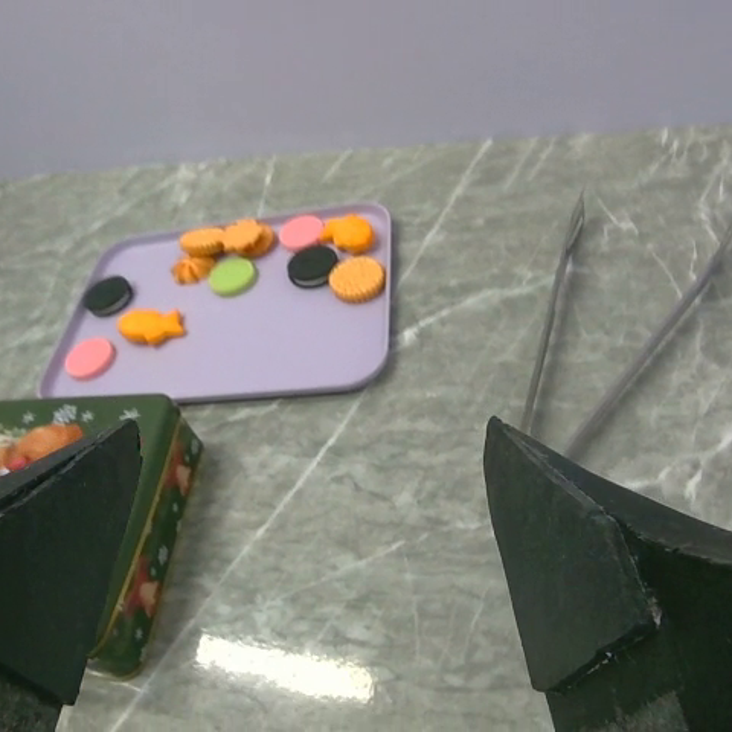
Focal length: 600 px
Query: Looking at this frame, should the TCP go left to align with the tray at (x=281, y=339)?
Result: Yes
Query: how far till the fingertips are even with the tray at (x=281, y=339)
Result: 25.4 cm
